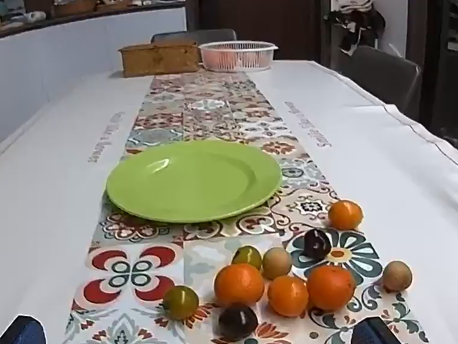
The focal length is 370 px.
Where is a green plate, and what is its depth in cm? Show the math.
Location: (190, 180)
Edges: (106, 187), (281, 175)
Span in pixels = √((281 - 106)² + (187 - 175)²) = 175 px
True span ≈ 21.4 cm
Distance = focal length × true span / span in pixels = 370 × 21.4 / 175 = 45.2 cm
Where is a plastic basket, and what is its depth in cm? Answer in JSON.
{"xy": [220, 57], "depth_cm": 112.8}
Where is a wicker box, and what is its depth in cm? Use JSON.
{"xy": [173, 57], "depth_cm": 113.8}
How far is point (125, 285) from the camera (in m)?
0.328
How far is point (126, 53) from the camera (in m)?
1.136
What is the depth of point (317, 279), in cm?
27.7
